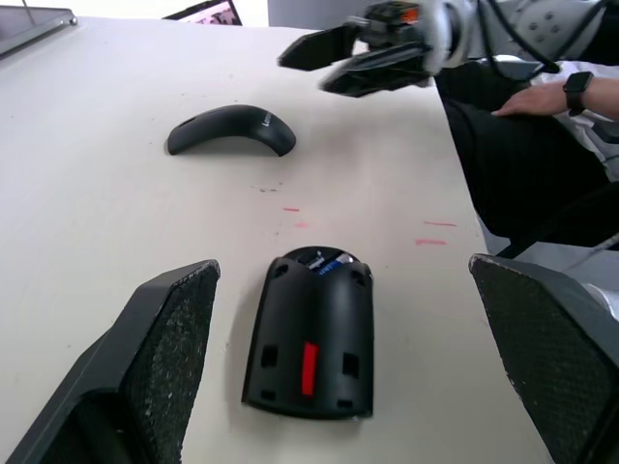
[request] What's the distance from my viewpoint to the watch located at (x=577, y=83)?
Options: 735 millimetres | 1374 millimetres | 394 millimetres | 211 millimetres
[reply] 735 millimetres
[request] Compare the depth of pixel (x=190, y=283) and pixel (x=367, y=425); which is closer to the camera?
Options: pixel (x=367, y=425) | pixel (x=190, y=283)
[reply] pixel (x=190, y=283)
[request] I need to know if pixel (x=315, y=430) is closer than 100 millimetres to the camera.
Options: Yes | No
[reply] No
